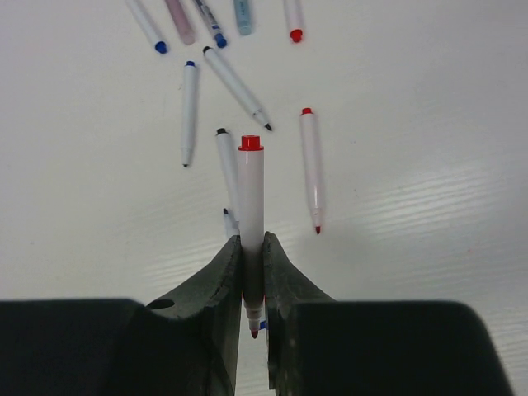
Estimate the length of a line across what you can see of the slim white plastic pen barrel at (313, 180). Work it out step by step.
Real size ≈ 8.9 cm
Edges: (307, 108), (319, 233)
Size in the image = √((319 − 307)² + (233 − 108)²) = 126 px
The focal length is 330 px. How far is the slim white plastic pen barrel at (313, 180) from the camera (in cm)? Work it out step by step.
Depth = focal length × real size / size in the image = 330 × 8.9 / 126 = 23.3 cm
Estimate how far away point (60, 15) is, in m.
0.304
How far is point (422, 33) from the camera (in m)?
0.222
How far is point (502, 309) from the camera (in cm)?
19.2
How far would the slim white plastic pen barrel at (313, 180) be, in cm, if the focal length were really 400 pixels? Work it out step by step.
Depth = focal length × real size / size in the image = 400 × 8.9 / 126 = 28.3 cm
